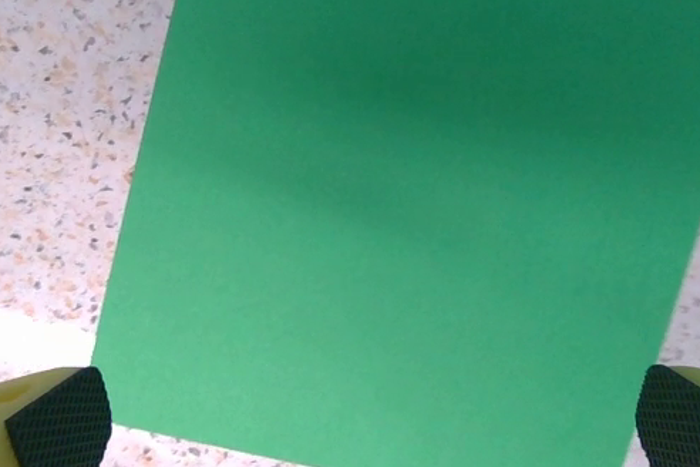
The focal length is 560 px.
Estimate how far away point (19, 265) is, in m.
0.178
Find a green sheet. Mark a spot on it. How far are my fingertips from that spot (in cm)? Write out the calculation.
Where the fingertips would meet: at (373, 395), depth ≈ 9.3 cm
Green sheet: at (434, 239), depth ≈ 18.7 cm
Forward = object depth - fingertip depth = 18.7 - 9.3 = 9.4 cm
Right of the fingertips ≈ 2.2 cm
Down from the fingertips ≈ -1.7 cm
Distance = √(forward² + right² + down²) = √(9.4² + 2.2² + (-1.7)²) = 9.8 cm
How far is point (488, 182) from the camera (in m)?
0.186
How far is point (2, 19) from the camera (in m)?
0.170
